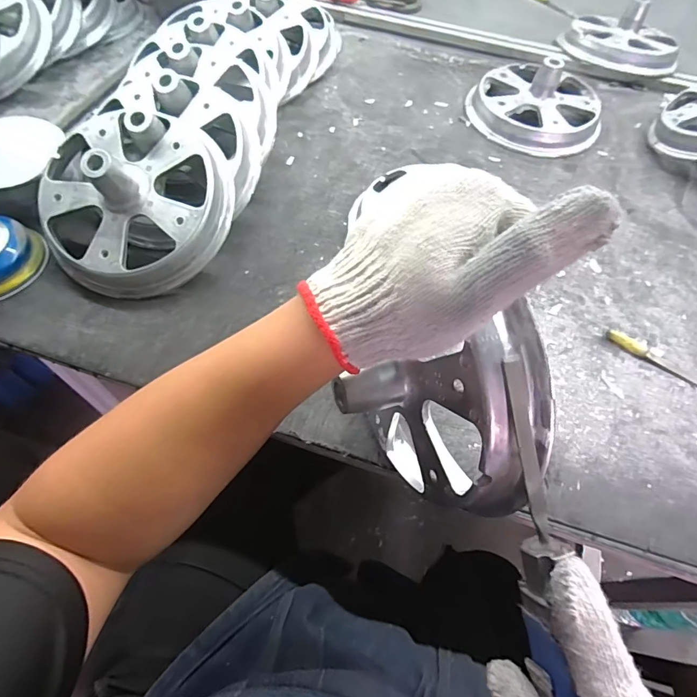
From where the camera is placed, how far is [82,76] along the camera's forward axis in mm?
665

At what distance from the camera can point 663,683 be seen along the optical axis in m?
0.469

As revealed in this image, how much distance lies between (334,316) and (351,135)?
51.5cm

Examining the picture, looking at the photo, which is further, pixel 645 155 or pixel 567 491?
pixel 645 155

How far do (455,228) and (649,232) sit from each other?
0.522 m

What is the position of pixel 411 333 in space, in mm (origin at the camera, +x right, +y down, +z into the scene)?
(31, -7, 211)

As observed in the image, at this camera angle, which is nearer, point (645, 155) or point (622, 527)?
point (622, 527)

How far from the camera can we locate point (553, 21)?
863 millimetres

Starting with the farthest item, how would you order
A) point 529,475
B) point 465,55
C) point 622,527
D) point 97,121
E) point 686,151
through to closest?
point 465,55, point 686,151, point 97,121, point 622,527, point 529,475

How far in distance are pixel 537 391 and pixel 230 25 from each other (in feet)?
2.134

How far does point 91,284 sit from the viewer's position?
0.460 metres

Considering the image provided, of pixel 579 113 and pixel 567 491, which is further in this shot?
pixel 579 113

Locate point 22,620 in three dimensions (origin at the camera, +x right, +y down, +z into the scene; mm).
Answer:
(-158, 132, 200)

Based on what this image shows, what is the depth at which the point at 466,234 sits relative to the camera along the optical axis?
0.193m

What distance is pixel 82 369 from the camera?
0.419 meters

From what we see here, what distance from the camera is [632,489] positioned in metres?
0.388

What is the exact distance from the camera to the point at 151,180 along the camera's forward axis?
1.459 ft

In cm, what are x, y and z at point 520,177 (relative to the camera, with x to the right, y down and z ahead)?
(24.5, -24.3, 61.1)

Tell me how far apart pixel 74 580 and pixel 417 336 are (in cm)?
23.0

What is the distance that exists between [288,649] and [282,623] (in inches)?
0.95

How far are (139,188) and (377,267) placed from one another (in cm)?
34.3

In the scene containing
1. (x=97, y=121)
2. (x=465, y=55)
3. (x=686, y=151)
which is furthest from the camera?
(x=465, y=55)

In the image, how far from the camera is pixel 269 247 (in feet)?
1.713
